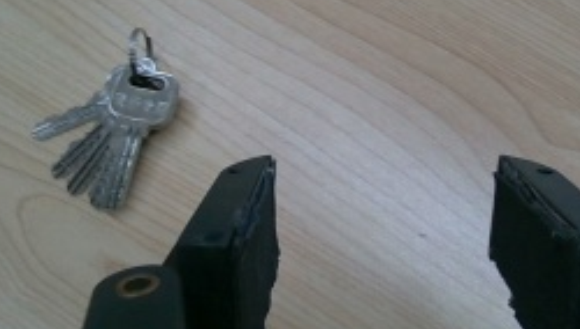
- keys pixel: (110, 126)
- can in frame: false
